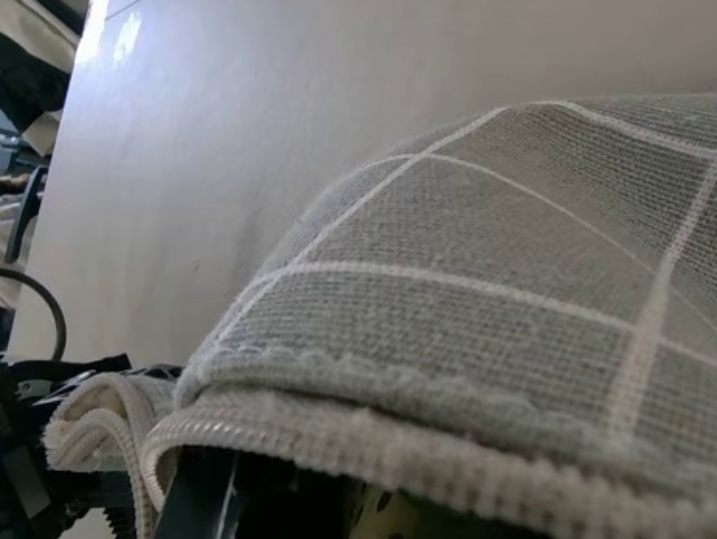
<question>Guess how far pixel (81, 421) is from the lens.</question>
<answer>The depth is 18.5 centimetres.</answer>
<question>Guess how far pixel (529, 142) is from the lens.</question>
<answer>The depth is 11.7 centimetres.</answer>
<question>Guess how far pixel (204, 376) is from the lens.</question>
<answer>The depth is 6.3 centimetres.</answer>
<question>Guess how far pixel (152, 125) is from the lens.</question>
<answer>The depth is 40.1 centimetres.</answer>
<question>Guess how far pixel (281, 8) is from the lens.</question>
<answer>The depth is 28.2 centimetres.</answer>
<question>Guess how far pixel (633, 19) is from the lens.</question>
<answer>The depth is 14.3 centimetres.</answer>
